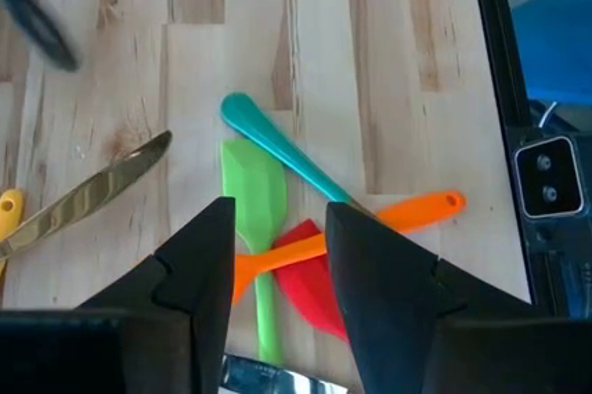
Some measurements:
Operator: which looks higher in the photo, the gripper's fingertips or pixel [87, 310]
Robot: the gripper's fingertips
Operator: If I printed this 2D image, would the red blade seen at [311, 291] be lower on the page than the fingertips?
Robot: yes
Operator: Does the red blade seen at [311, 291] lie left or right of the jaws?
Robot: right
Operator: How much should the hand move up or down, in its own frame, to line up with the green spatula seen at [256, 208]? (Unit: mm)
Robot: down: 71 millimeters
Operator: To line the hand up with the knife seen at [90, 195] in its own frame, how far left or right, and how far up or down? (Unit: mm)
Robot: left: 97 millimeters; down: 60 millimeters
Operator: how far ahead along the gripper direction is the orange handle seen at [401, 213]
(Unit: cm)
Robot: 14.8 centimeters
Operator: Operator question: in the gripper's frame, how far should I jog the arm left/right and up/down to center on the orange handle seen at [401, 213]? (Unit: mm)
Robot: right: 89 millimeters; down: 75 millimeters
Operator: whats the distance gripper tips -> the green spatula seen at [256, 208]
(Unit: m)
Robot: 0.164 meters
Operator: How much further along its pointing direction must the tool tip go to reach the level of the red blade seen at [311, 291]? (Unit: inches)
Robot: 4.7 inches
